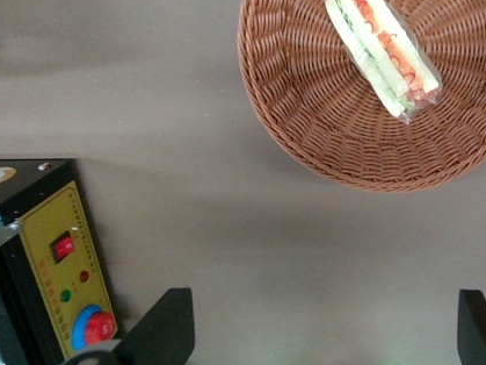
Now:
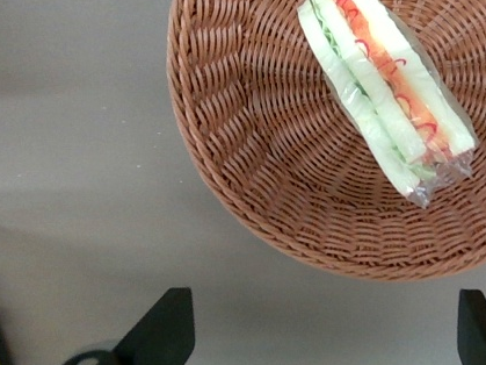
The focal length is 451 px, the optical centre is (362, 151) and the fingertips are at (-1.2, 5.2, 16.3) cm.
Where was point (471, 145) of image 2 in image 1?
[436, 86]
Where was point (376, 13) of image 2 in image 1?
[378, 3]
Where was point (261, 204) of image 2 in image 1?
[298, 137]
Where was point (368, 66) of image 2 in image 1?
[372, 38]
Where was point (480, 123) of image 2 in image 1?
[451, 81]
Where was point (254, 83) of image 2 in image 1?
[292, 52]
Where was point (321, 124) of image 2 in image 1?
[340, 82]
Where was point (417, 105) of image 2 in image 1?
[403, 62]
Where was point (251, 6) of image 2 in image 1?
out of view
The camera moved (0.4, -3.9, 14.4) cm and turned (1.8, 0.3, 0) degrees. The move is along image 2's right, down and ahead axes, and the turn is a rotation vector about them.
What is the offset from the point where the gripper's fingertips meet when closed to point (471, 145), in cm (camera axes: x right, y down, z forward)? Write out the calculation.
Match in image 1: (436, 86)
Lens distortion: small
With the camera's turn undone = (436, 86) rotated by (-1.8, -0.3, 0) degrees = (433, 100)
Parallax in y = 100 - 145 = -45 px
Pixels from centre = 100 - 151 = -51 px
Depth = (focal length · move down - pixels from centre · move ahead) / parallax = (451 · (-3.9) - (-51) · 14.4) / (-45) = (-1758.9 - (-734.4)) / (-45) = -1024.5 / (-45) = 22.8 cm
Right of the camera = (x - centre x) · depth / focal length = (471 - 362) · 22.8 / 451 = 5.5 cm
Down from the camera = (y - centre y) · depth / focal length = (145 - 151) · 22.8 / 451 = -0.3 cm
From the fingertips = (right, down, depth) - fingertips = (5.5, -0.3, 22.8) - (-1.2, 5.2, 16.3) = (6.7, -5.5, 6.5) cm
Is that point where the fingertips would close? no
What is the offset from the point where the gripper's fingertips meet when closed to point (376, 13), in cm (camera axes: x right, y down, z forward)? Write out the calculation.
Match in image 1: (378, 3)
Lens distortion: small
With the camera's turn undone = (378, 3) rotated by (-1.8, -0.3, 0) degrees = (375, 19)
Parallax in y = 19 - 13 = 6 px, too small to triangulate
Depth by eye ≈ 25.3 cm
Right of the camera = (x - centre x) · depth / focal length = (376 - 362) · 25.3 / 451 = 0.8 cm
Down from the camera = (y - centre y) · depth / focal length = (13 - 151) · 25.3 / 451 = -7.7 cm
From the fingertips = (right, down, depth) - fingertips = (0.8, -7.7, 25.3) - (-1.2, 5.2, 16.3) = (2.0, -12.9, 9.0) cm
Is that point where the fingertips would close? no
